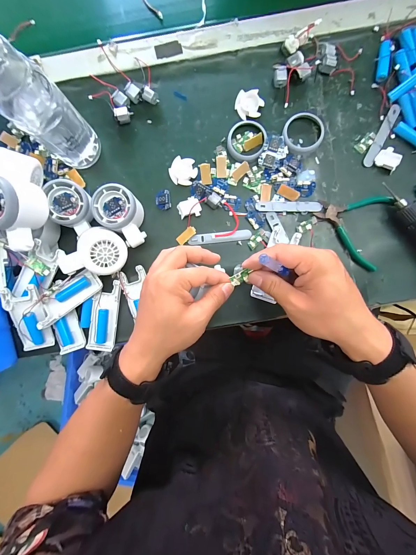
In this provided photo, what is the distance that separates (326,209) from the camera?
1.178 feet

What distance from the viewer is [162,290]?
10.07 inches

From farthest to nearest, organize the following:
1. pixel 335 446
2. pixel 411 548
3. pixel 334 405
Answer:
pixel 334 405 → pixel 335 446 → pixel 411 548

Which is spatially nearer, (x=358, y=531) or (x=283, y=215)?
(x=358, y=531)

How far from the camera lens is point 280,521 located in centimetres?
18.8

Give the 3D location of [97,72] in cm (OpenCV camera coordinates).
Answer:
(-16.7, -30.9, 37.1)

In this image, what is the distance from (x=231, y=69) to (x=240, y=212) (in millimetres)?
214

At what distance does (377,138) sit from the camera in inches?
14.23

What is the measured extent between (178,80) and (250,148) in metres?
0.150

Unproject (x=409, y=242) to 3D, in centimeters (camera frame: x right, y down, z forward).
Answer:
(28.6, -5.0, 34.9)

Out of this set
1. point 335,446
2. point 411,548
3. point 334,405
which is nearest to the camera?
point 411,548

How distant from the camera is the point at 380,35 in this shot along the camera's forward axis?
0.357 metres

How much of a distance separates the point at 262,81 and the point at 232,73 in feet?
0.155

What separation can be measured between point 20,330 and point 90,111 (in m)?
0.335

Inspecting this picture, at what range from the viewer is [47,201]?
1.024ft

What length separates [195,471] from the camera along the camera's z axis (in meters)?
0.268

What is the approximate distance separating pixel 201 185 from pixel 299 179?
14.6 centimetres

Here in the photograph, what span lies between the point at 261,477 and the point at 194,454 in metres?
0.104

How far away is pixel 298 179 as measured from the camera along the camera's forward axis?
0.365 metres

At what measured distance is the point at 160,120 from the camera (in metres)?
0.375

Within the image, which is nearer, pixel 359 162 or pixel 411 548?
pixel 411 548

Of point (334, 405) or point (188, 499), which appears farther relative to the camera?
point (334, 405)

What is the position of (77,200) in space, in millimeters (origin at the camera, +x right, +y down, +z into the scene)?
(-175, -103, 330)
